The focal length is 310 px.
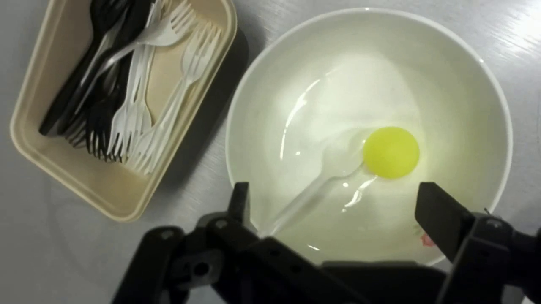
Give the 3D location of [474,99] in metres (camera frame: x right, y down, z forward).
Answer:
(0.125, -0.033, 0.192)

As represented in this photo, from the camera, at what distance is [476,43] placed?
23.7 centimetres

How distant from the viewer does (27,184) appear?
0.371 metres

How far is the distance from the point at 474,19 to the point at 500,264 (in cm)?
21.6

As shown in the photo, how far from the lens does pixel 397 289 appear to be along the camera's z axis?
86 mm

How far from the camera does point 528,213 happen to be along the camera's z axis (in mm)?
253

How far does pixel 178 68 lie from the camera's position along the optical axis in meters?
0.285

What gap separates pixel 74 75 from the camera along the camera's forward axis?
29.6cm

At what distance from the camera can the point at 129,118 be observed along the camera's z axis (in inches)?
11.64

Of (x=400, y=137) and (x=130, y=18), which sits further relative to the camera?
(x=130, y=18)

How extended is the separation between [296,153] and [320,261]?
8.8 cm

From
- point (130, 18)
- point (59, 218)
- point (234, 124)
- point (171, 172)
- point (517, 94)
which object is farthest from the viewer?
point (59, 218)

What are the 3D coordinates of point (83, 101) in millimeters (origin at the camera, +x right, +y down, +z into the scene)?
(-183, -51, 302)

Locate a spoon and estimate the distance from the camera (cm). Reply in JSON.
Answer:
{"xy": [312, 191], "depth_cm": 23.3}

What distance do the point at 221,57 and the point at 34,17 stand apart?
229mm

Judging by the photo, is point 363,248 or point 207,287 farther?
point 207,287

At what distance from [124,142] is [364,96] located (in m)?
0.226

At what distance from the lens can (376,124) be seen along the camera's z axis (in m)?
0.253
